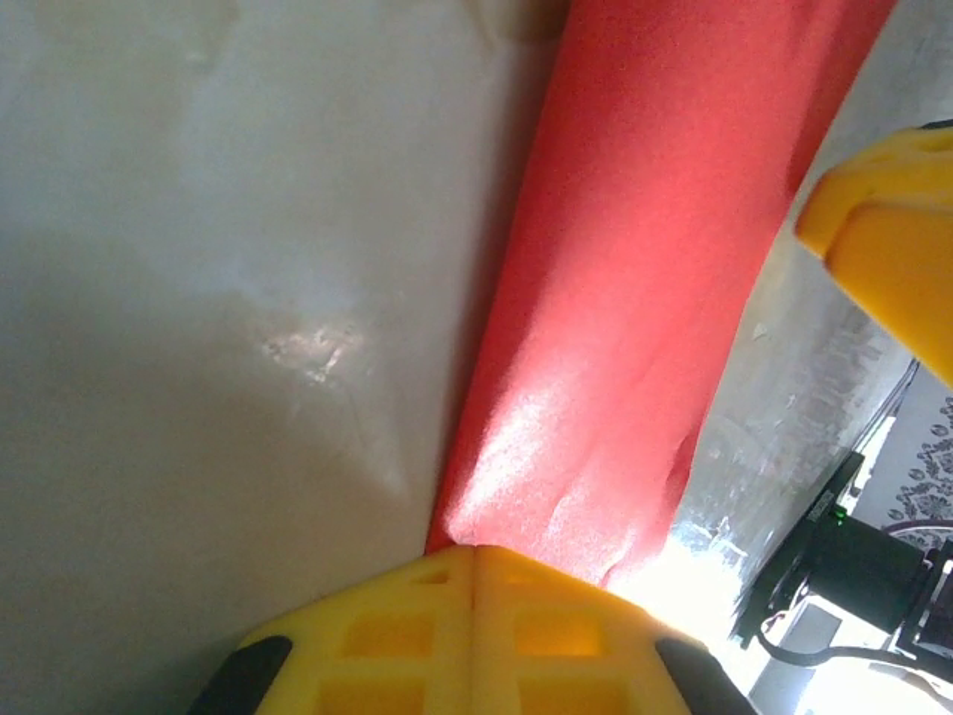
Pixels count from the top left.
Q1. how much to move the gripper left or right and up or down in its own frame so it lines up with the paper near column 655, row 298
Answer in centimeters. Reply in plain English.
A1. To line the gripper up with the paper near column 655, row 298 in its own frame, it should move 3.3 centimeters right and 3.6 centimeters up.

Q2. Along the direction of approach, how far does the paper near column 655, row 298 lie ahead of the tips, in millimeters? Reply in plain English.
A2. Only counting the approach direction, the paper near column 655, row 298 is forward of the fingertip plane by 30 millimeters.

